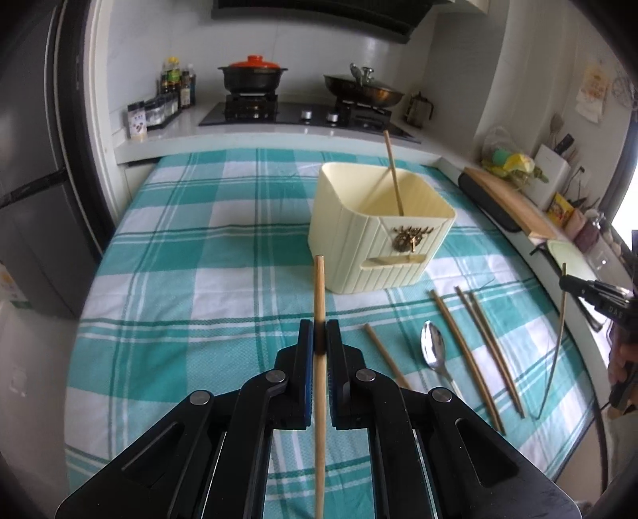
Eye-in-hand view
In this image, the depth of the metal spoon at pixel (434, 347) is roughly 26.2 cm.
The range from the camera to the cream utensil holder at pixel (358, 256) is 26.9 cm.
In this image, the depth of the spot at (461, 315) is roughly 32.3 cm.
Seen from the camera, the wooden chopstick at pixel (319, 287) lies at a depth of 14.6 cm.
The checked tablecloth at pixel (191, 319) sits 25.8 cm from the camera.
Straight-line distance, the metal spoon at pixel (434, 347) to the spot at (202, 187): 49.7 cm.
